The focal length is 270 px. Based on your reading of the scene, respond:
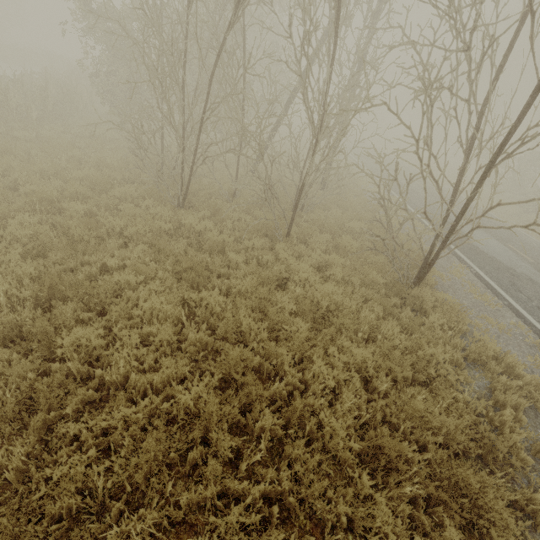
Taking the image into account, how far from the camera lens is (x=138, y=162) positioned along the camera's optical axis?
10.9m

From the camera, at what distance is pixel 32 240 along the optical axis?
5.44 meters

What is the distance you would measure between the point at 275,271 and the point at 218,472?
4.01 meters

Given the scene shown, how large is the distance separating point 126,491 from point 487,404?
6.04 meters

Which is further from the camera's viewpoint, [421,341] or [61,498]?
[421,341]

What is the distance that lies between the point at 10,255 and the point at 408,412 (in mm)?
7523

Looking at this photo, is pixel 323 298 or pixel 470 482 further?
pixel 323 298

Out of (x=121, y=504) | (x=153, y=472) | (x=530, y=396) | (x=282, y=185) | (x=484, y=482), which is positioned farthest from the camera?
(x=282, y=185)

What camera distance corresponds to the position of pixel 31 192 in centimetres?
726

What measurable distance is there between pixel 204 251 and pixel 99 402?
160 inches

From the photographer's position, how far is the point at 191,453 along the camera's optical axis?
10.9 feet

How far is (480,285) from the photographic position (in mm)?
8977

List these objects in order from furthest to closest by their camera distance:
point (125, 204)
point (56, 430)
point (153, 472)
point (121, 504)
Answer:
point (125, 204) > point (56, 430) > point (153, 472) > point (121, 504)

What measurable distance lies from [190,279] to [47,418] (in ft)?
10.4

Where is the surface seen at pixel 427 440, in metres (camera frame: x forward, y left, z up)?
(4.08, -2.38, -2.57)

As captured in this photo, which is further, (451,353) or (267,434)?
(451,353)

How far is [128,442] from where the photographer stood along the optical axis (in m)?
3.30

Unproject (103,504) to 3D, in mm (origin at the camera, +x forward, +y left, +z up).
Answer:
(2984, 1842, -2588)

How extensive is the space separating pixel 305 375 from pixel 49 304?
4.72m

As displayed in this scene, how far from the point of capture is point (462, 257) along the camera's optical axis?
10359 millimetres

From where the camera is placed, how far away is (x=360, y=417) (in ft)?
14.6

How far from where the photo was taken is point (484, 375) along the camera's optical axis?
561 cm
